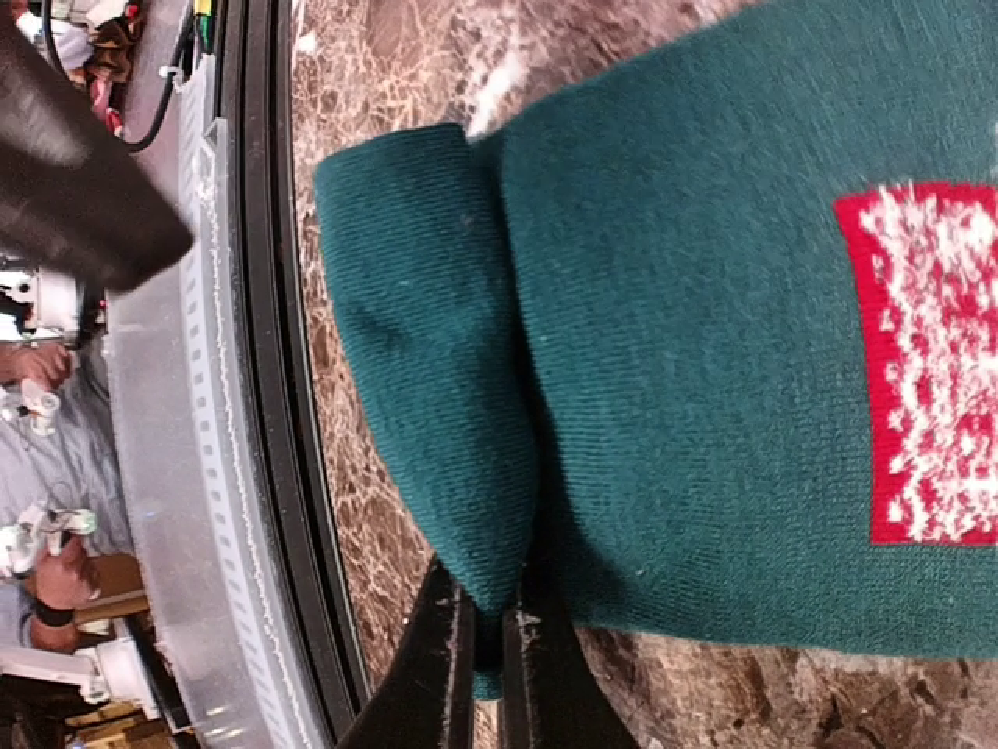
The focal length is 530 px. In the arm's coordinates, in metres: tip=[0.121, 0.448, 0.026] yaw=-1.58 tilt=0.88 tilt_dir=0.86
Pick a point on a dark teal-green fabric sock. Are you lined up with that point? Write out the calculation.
Dark teal-green fabric sock: at (739, 461)
Where the gripper would land if lowered straight down: (507, 558)
Offset right in the image: about 0.036 m
Offset up in the image: about 0.021 m
Image right, in the arm's axes = (cos(yaw), sin(yaw)) = (cos(-1.58), sin(-1.58)) = (-0.009, -1.000)
Image up, in the arm's axes = (-sin(yaw), cos(yaw)) = (1.000, -0.009)
Move = offset right * image right + offset up * image up = 0.036 * (-0.009, -1.000) + 0.021 * (1.000, -0.009) = (0.021, -0.036) m
New position = tip + move = (0.121, 0.448) + (0.021, -0.036) = (0.142, 0.412) m
Length of the move = sqrt(0.021^2 + (-0.036)^2) = 0.042 m
Lined up (within 0.02 m)? 0.042 >= 0.02, so no
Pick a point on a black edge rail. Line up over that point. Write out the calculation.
Black edge rail: at (254, 74)
Where the gripper would land if lowered straight down: (507, 558)
Offset right in the image: about -0.138 m
Offset up in the image: about 0.139 m
Image right, in the arm's axes = (cos(yaw), sin(yaw)) = (cos(-1.58), sin(-1.58)) = (-0.009, -1.000)
Image up, in the arm's axes = (-sin(yaw), cos(yaw)) = (1.000, -0.009)
Move = offset right * image right + offset up * image up = -0.138 * (-0.009, -1.000) + 0.139 * (1.000, -0.009) = (0.140, 0.137) m
New position = tip + move = (0.121, 0.448) + (0.140, 0.137) = (0.261, 0.585) m
Length of the move = sqrt(0.140^2 + 0.137^2) = 0.196 m
Lined up to begin with (within 0.02 m)? 0.196 >= 0.02, so no
